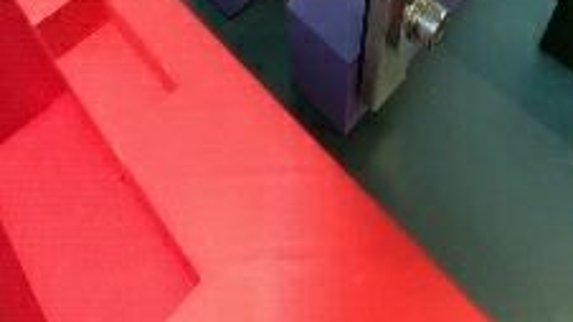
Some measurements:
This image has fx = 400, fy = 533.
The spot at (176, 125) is 53 mm above the table.
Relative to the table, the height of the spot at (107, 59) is 44 mm.
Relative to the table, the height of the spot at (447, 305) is 53 mm.
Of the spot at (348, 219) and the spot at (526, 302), the spot at (526, 302) is lower.
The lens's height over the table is 121 mm.
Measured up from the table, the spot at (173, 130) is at 53 mm.
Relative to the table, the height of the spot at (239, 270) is 53 mm.
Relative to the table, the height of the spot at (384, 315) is 53 mm.
